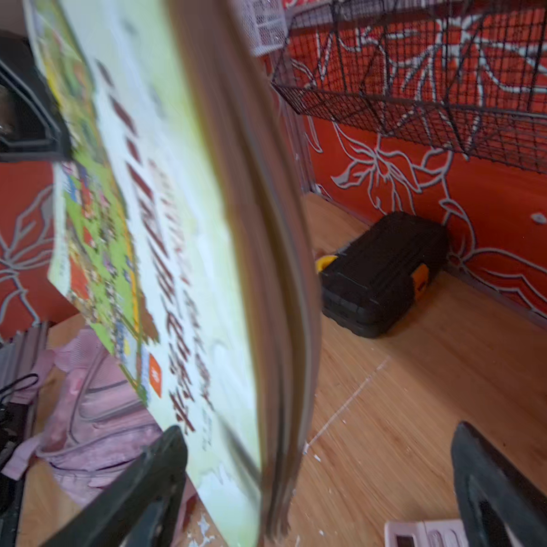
How far in front of the tool tip does the black hard case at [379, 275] sit along the gripper's axis, ignoring sideways offset?
Answer: 14.6 inches
Where does the black hard case sit, left or right, with respect to the gripper?
Answer: right
